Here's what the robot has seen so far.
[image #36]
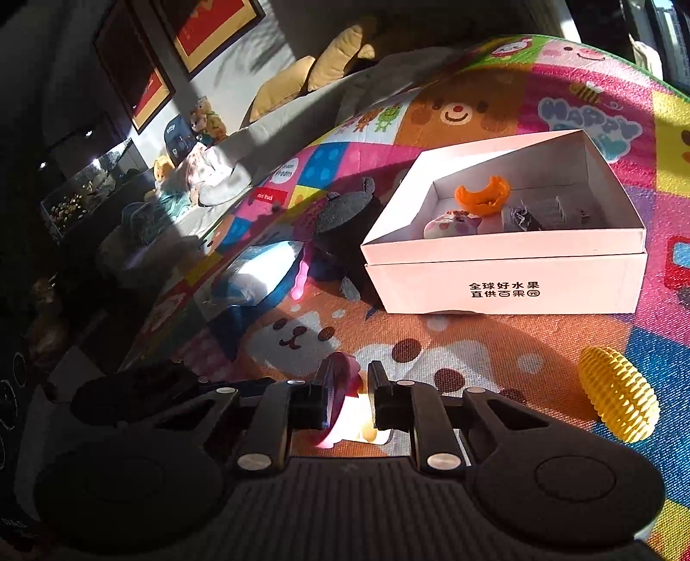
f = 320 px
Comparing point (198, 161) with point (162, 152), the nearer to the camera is point (198, 161).
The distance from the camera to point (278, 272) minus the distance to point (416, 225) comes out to six centimetres.
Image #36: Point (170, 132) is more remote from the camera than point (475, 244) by one hundred fifty-three centimetres.
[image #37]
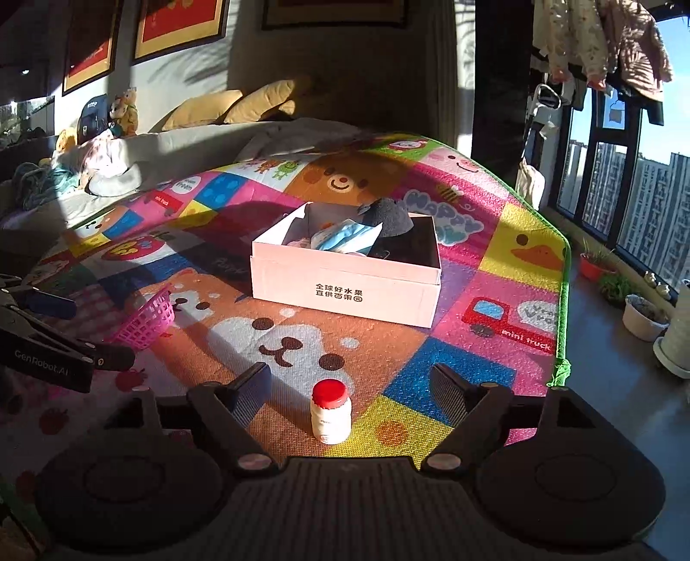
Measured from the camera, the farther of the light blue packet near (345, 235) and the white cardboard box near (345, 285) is the light blue packet.
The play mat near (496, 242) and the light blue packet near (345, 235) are twenty-eight centimetres apart.
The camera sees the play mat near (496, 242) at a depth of fifty centimetres.
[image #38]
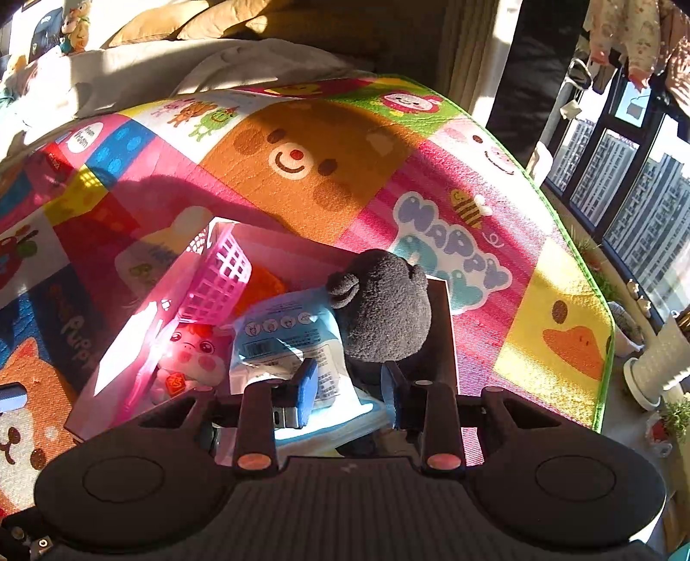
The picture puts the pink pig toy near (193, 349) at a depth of nineteen centimetres.
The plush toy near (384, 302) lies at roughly nineteen centimetres from the camera.
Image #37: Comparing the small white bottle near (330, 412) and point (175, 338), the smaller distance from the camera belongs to the small white bottle near (330, 412).
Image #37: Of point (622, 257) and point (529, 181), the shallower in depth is point (529, 181).
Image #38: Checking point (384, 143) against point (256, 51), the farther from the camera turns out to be point (256, 51).
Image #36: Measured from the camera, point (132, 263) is one hundred fifty-seven centimetres away.
